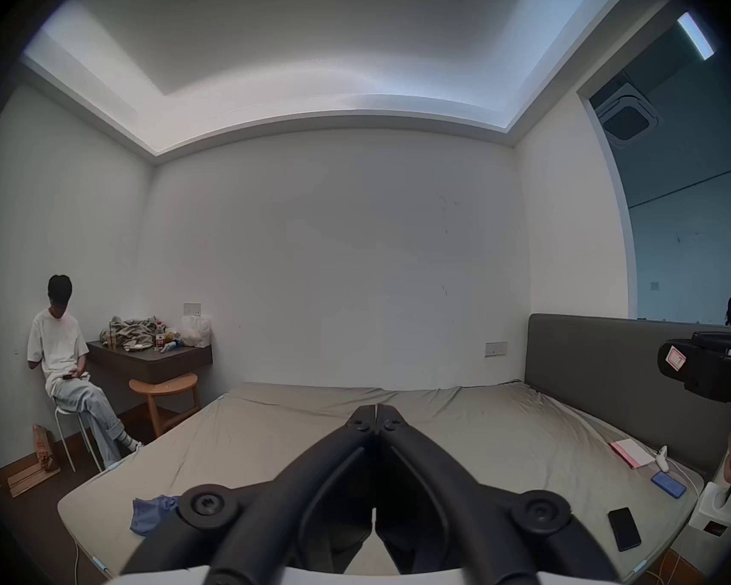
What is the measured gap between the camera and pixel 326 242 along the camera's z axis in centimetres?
152.9

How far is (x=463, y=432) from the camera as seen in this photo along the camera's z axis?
88.1 centimetres

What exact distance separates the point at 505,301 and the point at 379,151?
1377 millimetres

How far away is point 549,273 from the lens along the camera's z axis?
1.305 metres

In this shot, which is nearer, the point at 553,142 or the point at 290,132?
the point at 553,142

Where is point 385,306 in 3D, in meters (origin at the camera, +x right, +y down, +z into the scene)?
(0.122, 0.083, 1.503)

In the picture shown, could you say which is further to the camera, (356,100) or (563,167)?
(356,100)

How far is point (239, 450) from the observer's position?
0.705 metres

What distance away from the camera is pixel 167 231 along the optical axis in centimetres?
156.6

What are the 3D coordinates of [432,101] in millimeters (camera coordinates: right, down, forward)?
(497, -1487, 1473)

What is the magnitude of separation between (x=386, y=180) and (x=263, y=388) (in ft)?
5.179

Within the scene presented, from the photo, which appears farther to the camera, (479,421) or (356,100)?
(356,100)

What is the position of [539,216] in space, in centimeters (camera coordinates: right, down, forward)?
(120.6, -55.3, 137.2)

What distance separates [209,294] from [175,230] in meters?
0.674

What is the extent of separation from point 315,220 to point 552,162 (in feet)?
5.370

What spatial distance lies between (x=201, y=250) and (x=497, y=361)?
227.2cm

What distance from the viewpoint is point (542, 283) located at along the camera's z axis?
1368mm

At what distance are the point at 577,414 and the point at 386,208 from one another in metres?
1.654

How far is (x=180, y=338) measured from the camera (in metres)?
1.363

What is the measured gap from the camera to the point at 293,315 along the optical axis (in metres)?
1.509

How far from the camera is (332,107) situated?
4.843ft
